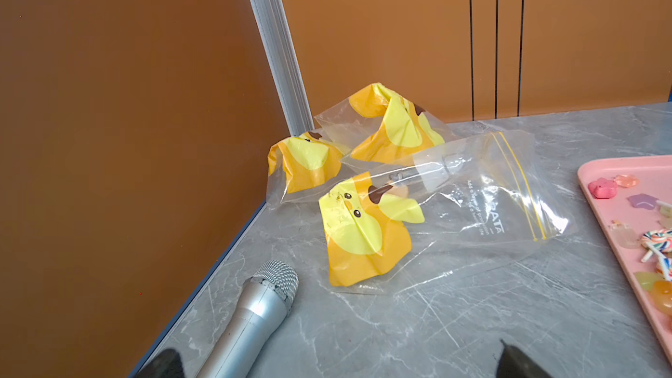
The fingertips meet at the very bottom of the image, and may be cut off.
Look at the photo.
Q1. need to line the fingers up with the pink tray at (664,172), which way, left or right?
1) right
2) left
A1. 1

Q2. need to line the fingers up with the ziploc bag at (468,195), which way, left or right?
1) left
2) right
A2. 2

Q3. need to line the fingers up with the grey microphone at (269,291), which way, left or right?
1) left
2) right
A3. 1

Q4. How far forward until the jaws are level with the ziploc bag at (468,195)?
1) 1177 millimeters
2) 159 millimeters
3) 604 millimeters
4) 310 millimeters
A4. 2

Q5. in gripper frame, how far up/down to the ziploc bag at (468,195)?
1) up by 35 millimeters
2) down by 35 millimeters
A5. 2

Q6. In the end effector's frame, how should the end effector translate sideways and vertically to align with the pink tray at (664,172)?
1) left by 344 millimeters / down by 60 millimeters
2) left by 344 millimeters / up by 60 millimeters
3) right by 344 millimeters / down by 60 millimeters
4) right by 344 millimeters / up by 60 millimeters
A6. 3

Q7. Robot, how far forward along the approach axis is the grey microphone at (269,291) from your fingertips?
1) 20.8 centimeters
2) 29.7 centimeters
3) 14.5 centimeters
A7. 3

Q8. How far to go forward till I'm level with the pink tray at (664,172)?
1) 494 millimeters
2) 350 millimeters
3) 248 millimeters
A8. 3

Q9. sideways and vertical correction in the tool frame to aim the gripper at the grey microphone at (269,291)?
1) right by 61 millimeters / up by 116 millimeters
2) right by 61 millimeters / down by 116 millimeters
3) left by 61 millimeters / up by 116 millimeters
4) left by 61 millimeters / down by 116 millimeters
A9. 4

